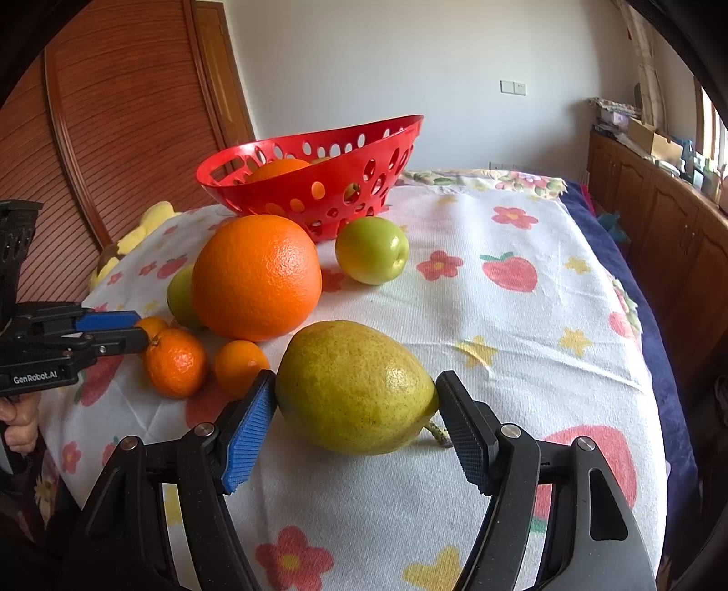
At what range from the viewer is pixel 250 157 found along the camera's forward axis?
32.1cm

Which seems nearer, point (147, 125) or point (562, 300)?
point (562, 300)

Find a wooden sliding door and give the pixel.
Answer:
(113, 136)

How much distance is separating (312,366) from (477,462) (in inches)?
2.56

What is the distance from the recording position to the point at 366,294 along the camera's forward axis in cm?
20.4

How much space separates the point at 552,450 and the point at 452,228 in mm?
223

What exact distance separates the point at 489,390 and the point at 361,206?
0.609 feet

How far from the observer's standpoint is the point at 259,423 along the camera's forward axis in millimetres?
92

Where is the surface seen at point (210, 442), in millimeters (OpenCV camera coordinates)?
(-44, 43, 69)

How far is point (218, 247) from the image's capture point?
13.9cm

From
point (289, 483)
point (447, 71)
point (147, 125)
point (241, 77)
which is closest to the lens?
point (289, 483)

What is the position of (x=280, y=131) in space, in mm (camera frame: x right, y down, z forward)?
(-594, -1322, 1839)

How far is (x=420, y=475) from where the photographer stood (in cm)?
10.7

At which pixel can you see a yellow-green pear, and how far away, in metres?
[352, 387], 0.093 metres

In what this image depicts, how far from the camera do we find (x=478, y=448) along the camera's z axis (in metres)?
0.069

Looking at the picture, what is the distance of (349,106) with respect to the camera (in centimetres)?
159.4

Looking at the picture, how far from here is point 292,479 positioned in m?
0.113

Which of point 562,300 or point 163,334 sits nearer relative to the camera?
point 163,334

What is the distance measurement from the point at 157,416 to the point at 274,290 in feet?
0.418
